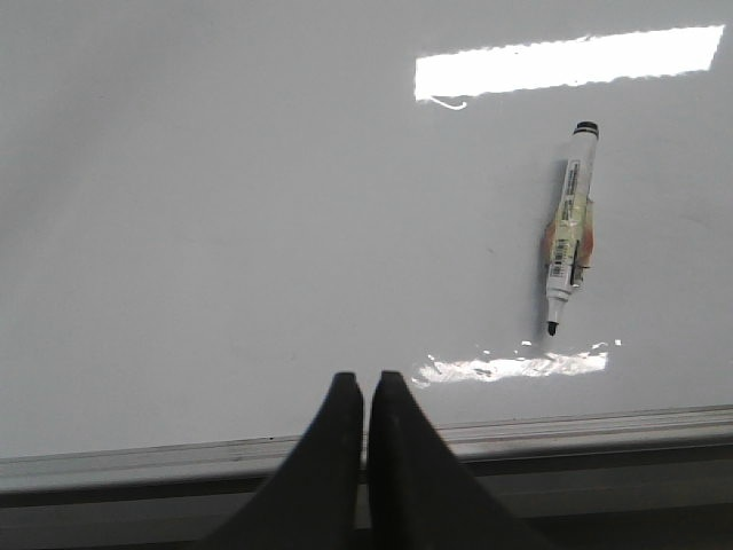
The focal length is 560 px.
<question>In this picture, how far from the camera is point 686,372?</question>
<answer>0.335 metres</answer>
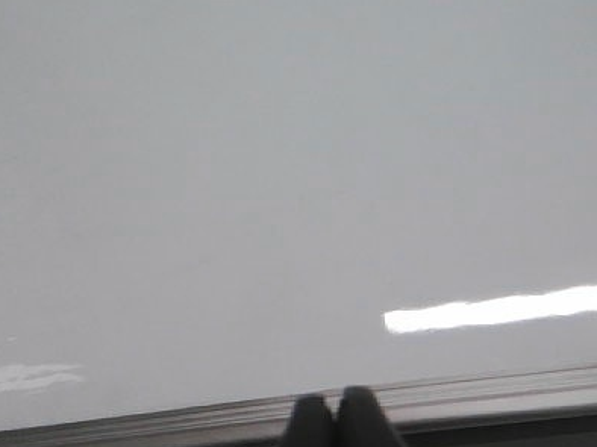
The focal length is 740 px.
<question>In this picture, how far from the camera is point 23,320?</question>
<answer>0.361 metres</answer>
